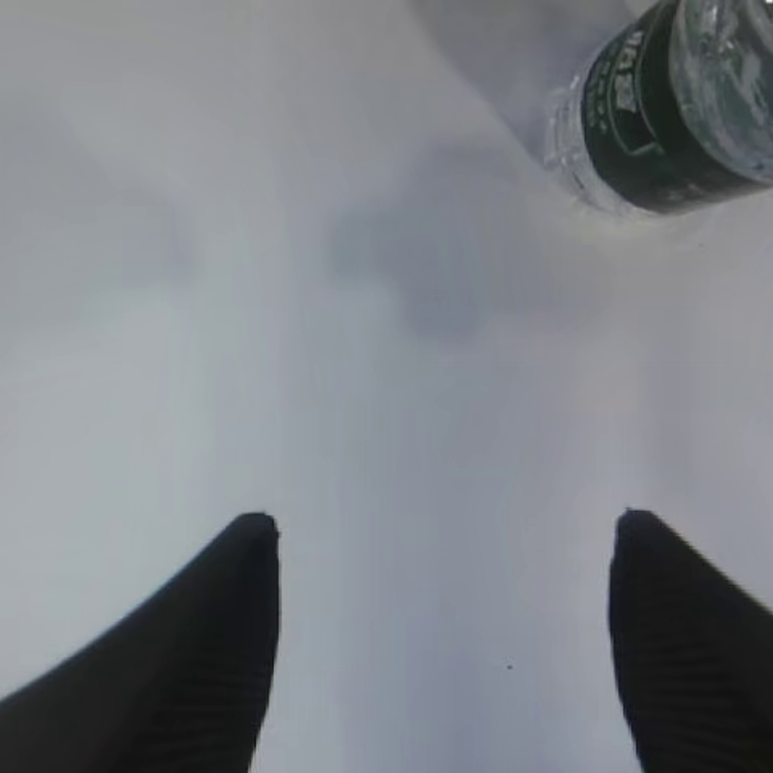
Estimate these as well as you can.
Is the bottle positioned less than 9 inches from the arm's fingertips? yes
